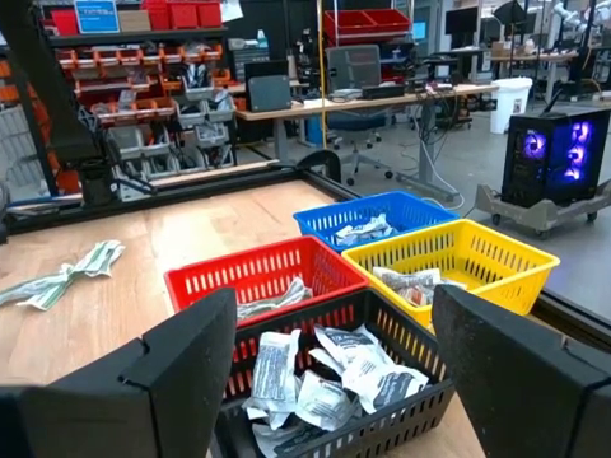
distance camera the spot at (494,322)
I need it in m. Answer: 0.081 metres.
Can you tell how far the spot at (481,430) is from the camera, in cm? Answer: 8.5 centimetres.
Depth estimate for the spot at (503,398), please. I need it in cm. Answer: 7.7 centimetres.
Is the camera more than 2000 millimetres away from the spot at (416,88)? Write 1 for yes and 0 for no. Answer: 1
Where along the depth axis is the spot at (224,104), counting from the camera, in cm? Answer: 228.7 centimetres.
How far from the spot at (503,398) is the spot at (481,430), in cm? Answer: 1.2 centimetres.
